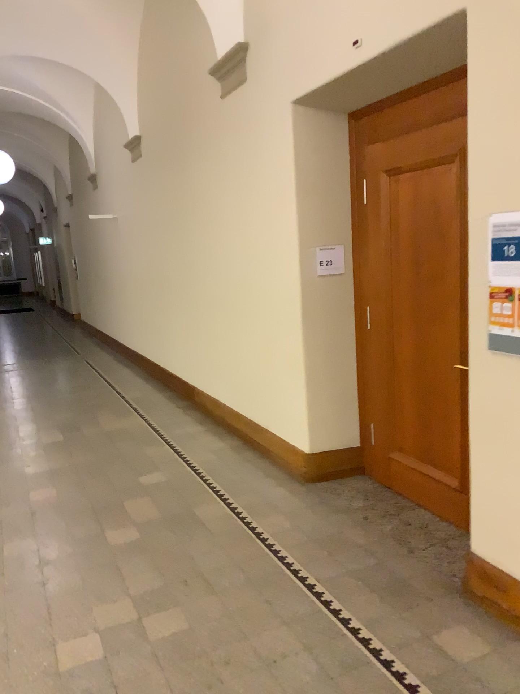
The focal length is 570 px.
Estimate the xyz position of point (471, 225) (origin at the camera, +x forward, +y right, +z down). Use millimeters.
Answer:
(2506, 928, -499)

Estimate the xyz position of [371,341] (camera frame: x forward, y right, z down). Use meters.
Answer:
(4.08, 0.80, 0.02)

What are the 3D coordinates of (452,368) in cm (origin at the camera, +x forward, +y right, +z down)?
(333, 112, 17)

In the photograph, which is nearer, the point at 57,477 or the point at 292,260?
the point at 292,260

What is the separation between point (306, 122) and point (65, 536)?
3.15m

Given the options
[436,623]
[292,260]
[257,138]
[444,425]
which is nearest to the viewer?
[436,623]

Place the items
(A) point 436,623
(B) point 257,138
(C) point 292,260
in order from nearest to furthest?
1. (A) point 436,623
2. (C) point 292,260
3. (B) point 257,138

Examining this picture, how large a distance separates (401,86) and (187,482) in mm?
3091

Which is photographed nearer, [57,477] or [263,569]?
[263,569]

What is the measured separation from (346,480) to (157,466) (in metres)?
1.55

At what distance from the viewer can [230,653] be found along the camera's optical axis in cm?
252

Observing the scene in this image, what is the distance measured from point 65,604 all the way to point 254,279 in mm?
2720

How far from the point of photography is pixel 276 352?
4.50m

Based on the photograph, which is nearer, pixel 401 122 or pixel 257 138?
pixel 401 122

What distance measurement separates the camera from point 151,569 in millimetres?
3225

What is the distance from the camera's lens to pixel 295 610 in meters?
2.78

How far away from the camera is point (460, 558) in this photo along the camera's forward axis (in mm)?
3115

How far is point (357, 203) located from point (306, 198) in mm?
376

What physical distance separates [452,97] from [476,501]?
82.0 inches

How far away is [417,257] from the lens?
353cm

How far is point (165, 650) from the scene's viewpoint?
8.40ft

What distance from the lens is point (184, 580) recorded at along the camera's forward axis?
3.10m

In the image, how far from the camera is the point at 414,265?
11.7 feet
